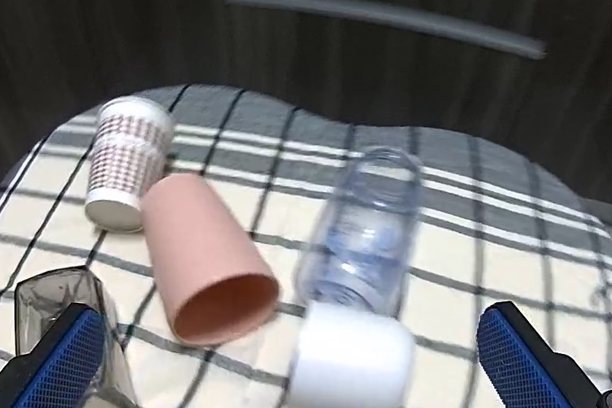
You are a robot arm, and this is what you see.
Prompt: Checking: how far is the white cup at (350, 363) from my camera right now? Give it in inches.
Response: Approximately 8.9 inches

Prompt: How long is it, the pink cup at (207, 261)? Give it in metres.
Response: Approximately 0.126 metres

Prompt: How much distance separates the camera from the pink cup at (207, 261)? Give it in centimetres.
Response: Approximately 26.3 centimetres

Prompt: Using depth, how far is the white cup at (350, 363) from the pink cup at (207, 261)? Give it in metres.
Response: Approximately 0.102 metres

